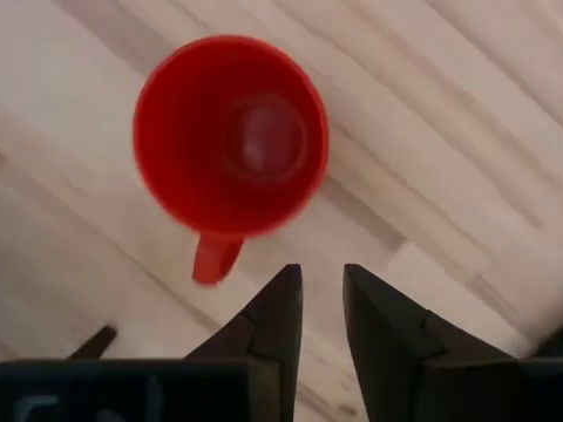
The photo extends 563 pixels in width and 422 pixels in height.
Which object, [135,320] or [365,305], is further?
[135,320]

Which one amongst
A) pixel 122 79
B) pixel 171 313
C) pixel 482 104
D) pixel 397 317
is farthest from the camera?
pixel 171 313

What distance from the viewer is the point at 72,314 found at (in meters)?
0.29

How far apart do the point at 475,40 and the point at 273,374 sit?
24.5cm

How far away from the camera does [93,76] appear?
0.848 ft

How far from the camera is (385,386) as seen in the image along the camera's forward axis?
0.07m

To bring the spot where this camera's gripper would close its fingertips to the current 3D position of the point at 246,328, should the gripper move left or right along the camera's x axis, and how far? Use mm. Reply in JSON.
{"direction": "left", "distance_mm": 20}

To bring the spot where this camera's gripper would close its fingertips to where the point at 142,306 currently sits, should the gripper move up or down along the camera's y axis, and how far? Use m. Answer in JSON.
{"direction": "down", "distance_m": 0.052}

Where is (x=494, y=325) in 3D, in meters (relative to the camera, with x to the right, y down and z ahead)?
(0.143, 0.077, 0.250)

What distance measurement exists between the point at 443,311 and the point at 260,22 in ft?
0.73

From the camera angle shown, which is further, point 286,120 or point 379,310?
point 286,120

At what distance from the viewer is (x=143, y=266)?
27.7 centimetres

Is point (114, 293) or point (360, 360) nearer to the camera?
point (360, 360)

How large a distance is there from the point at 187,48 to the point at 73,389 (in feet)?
0.50

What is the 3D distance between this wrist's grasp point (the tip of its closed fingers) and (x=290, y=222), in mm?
149

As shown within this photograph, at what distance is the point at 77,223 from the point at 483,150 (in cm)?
28.2

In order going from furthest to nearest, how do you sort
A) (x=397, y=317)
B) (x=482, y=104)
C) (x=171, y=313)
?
(x=171, y=313) > (x=482, y=104) > (x=397, y=317)

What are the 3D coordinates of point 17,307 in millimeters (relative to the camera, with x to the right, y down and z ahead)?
(-206, 75, 298)

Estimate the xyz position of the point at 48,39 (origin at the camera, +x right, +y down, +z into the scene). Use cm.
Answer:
(-15.7, -11.6, 25.8)

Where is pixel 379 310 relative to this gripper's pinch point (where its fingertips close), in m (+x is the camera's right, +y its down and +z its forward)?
(0.006, 0.000, -0.034)

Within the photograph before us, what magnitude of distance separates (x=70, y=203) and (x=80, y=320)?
0.09m

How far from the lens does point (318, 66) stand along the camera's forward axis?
0.24 metres

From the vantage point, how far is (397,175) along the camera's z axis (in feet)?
0.80

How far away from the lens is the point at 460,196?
239mm

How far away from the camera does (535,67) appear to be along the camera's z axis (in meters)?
0.22

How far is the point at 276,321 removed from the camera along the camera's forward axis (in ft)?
0.23

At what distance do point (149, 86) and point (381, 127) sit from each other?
5.55 inches
